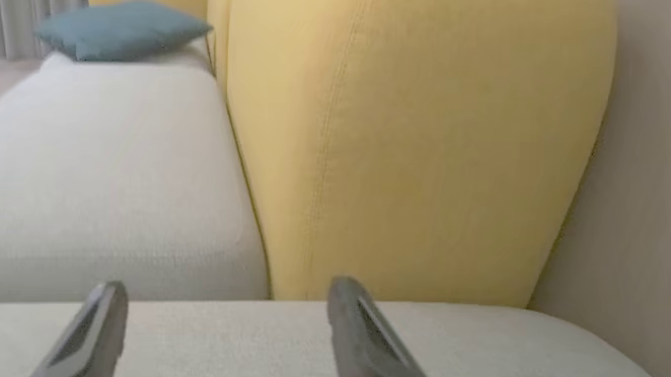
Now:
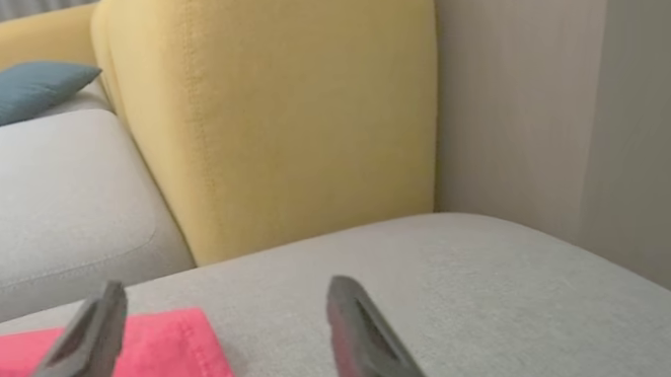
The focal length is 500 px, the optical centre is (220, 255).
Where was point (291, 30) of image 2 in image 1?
[451, 89]
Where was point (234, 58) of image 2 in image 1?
[383, 102]
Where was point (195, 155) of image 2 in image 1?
[308, 184]
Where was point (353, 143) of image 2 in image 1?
[474, 215]
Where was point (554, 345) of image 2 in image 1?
out of view
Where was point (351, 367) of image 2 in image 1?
on the gripper
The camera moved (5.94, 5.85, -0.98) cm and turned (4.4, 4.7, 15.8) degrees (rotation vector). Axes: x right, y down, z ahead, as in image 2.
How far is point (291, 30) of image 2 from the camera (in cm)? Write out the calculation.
Same point in image 1: (451, 89)
Lens distortion: small
With the camera's turn undone = (451, 89) rotated by (-4.4, -4.7, -15.8) degrees = (353, 87)
Shift in x = 353 − 291 = 62 px
Pixels from centre = 353 − 220 = 133 px
Depth = (focal length × move right − pixels from centre × move ahead) ÷ shift = (500 × 5.94 − 133 × (-0.98)) ÷ 62 = (2970 − (-130.34)) ÷ 62 = 3100.34 ÷ 62 = 50.0 cm
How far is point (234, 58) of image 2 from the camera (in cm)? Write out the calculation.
Same point in image 1: (383, 102)
Lens distortion: small
With the camera's turn undone = (383, 102) rotated by (-4.4, -4.7, -15.8) degrees = (296, 114)
Shift in x = 296 − 234 = 62 px
Pixels from centre = 296 − 220 = 76 px
Depth = (focal length × move right − pixels from centre × move ahead) ÷ shift = (500 × 5.94 − 76 × (-0.98)) ÷ 62 = (2970 − (-74.48)) ÷ 62 = 3044.48 ÷ 62 = 49.1 cm
